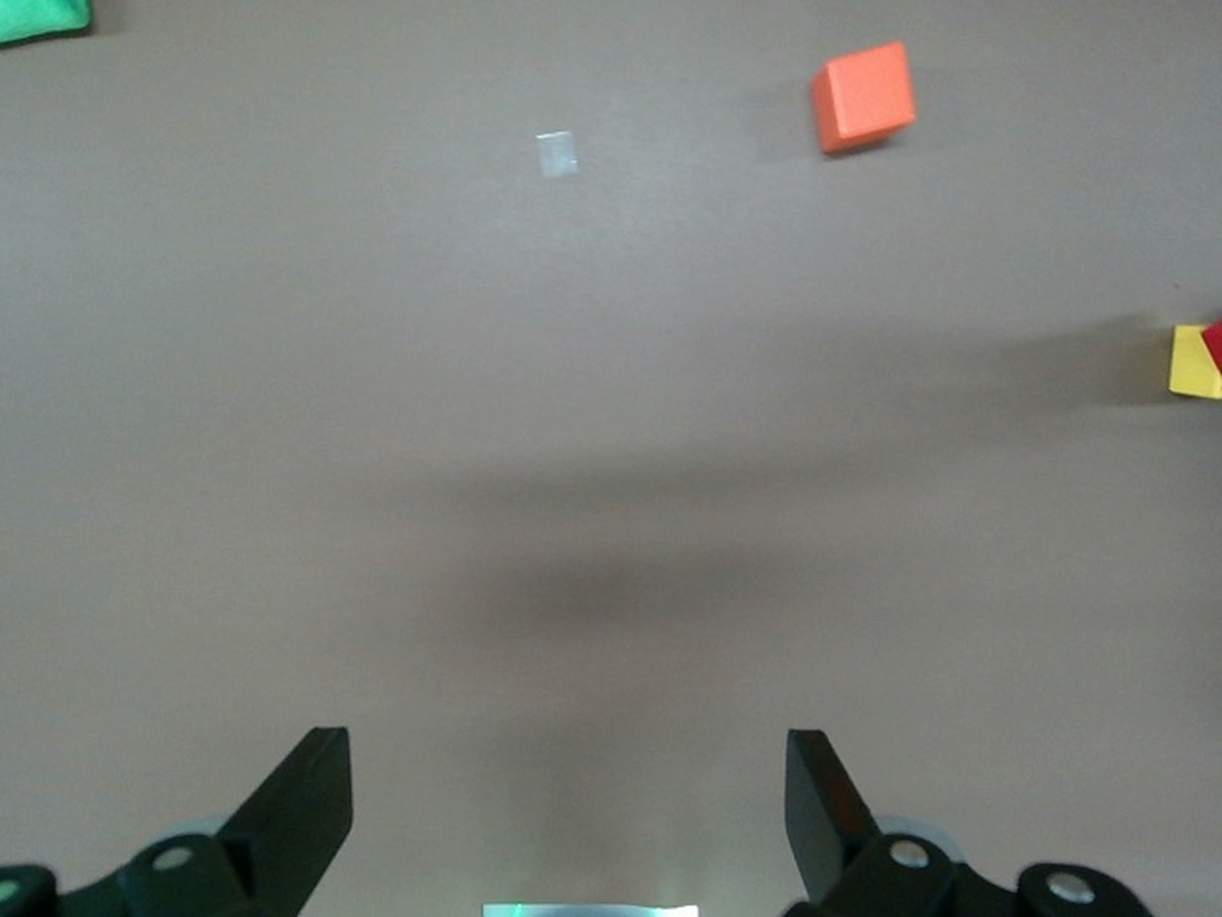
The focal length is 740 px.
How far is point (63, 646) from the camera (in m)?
0.625
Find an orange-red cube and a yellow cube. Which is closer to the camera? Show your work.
Orange-red cube: at (863, 90), depth ≈ 47.1 cm
Yellow cube: at (1194, 371), depth ≈ 53.5 cm
Depths: 47.1 < 53.5
Answer: orange-red cube
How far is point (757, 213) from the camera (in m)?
0.535
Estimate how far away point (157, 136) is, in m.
0.532
